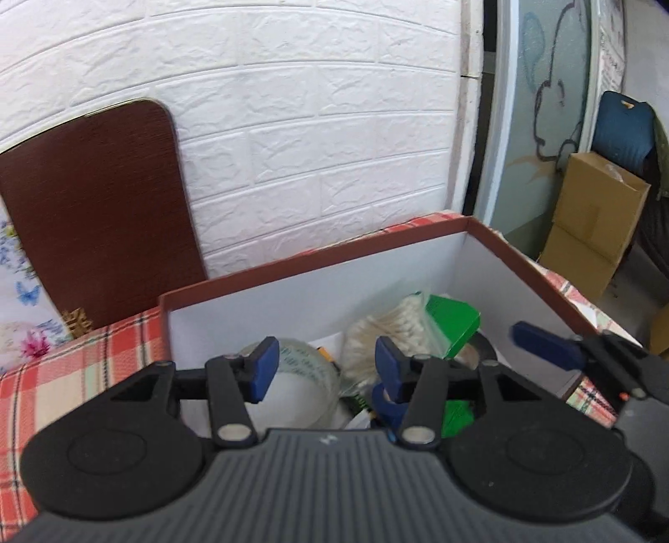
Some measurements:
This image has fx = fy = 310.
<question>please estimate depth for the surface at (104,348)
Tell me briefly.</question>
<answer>Roughly 0.278m.</answer>
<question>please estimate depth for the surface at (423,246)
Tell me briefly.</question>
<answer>Roughly 0.277m.</answer>
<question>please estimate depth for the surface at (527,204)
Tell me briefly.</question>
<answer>Roughly 0.821m.</answer>
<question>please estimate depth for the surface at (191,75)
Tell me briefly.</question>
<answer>Roughly 0.262m.</answer>
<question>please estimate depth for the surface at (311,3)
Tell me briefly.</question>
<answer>Roughly 0.275m.</answer>
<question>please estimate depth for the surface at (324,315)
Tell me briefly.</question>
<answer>Roughly 0.272m.</answer>
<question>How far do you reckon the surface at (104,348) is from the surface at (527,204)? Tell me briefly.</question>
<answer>My estimate is 1.081m.</answer>
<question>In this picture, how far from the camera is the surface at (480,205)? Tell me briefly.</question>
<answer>About 0.657m from the camera.</answer>
